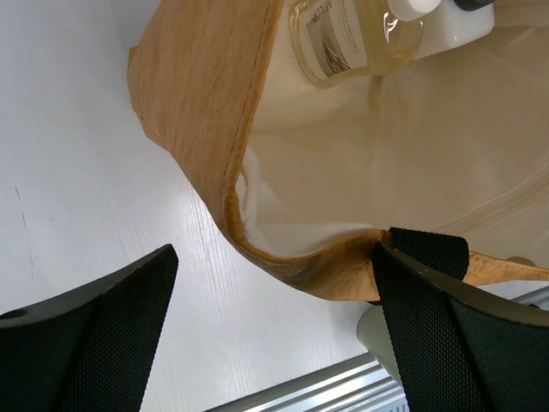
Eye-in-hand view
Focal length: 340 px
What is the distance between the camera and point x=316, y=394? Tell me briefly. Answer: The camera is separated from point x=316, y=394 by 48.6 cm.
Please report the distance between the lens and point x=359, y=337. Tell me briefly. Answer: The scene depth at point x=359, y=337 is 46.7 cm.
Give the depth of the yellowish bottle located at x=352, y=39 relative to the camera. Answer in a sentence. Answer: The yellowish bottle located at x=352, y=39 lies at roughly 26.0 cm from the camera.
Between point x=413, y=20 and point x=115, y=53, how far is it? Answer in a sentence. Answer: Taking depth into account, point x=115, y=53 and point x=413, y=20 are 26.4 cm apart.
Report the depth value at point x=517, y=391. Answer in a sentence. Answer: Relative to the camera, point x=517, y=391 sits at a depth of 6.3 cm.
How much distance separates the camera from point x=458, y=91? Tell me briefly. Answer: Measured from the camera, point x=458, y=91 is 29.0 cm away.
